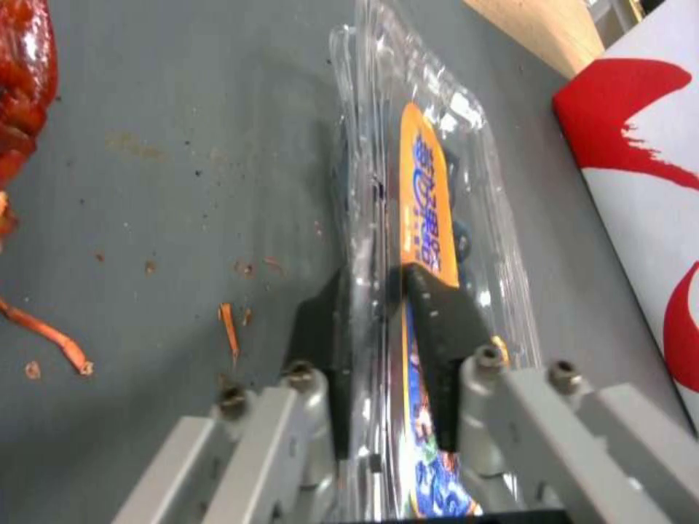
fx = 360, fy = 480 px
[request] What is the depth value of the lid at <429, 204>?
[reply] approximately 6.2 inches
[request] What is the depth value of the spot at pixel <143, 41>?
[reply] approximately 5.5 inches
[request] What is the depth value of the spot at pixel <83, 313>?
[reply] approximately 4.1 inches
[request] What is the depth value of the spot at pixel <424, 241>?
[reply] approximately 5.9 inches
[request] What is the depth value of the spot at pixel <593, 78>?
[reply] approximately 14.1 inches
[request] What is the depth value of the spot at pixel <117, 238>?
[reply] approximately 4.5 inches
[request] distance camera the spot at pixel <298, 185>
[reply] approximately 6.3 inches
